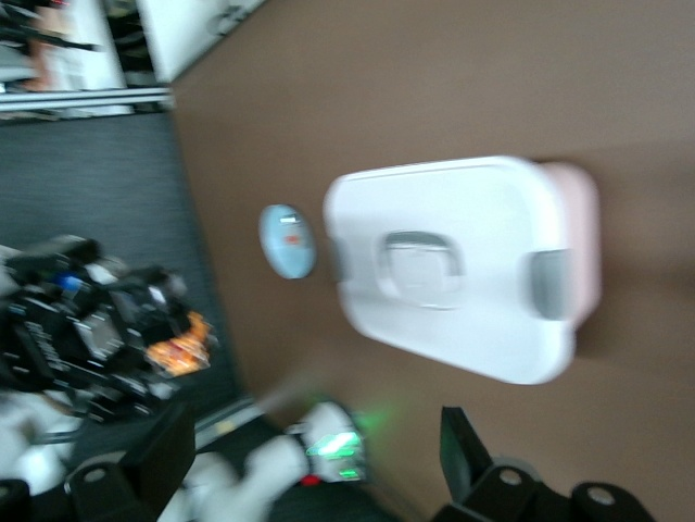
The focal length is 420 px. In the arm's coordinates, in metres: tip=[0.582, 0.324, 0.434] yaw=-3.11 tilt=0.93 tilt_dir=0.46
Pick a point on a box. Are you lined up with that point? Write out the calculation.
Box: pixel (456, 266)
Where the gripper would land if it went straight down: (674, 197)
Offset right in the picture ≈ -0.143 m
Offset up in the picture ≈ -0.082 m
Picture right, in the arm's axes = (cos(yaw), sin(yaw)) = (cos(-3.11), sin(-3.11)) = (-1.000, -0.032)
Picture up, in the arm's axes = (-sin(yaw), cos(yaw)) = (0.032, -1.000)
Move = offset right × picture right + offset up × picture up = -0.143 × (-1.000, -0.032) + (-0.082) × (0.032, -1.000) = (0.140, 0.087) m
New position = tip + move = (0.582, 0.324) + (0.140, 0.087) = (0.722, 0.411) m
Distance to move = √(0.140² + 0.087²) = 0.165 m
Lined up (within 0.02 m)? 0.165 ≥ 0.02, so no
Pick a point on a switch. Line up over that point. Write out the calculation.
Switch: pixel (179, 343)
Where the gripper would land if it went straight down: (674, 197)
Offset right in the picture ≈ -0.200 m
Offset up in the picture ≈ -0.079 m
Picture right, in the arm's axes = (cos(yaw), sin(yaw)) = (cos(-3.11), sin(-3.11)) = (-1.000, -0.032)
Picture up, in the arm's axes = (-sin(yaw), cos(yaw)) = (0.032, -1.000)
Move = offset right × picture right + offset up × picture up = -0.200 × (-1.000, -0.032) + (-0.079) × (0.032, -1.000) = (0.197, 0.085) m
New position = tip + move = (0.582, 0.324) + (0.197, 0.085) = (0.779, 0.409) m
Distance to move = √(0.197² + 0.085²) = 0.215 m
Lined up already (within 0.02 m)? 0.215 ≥ 0.02, so no
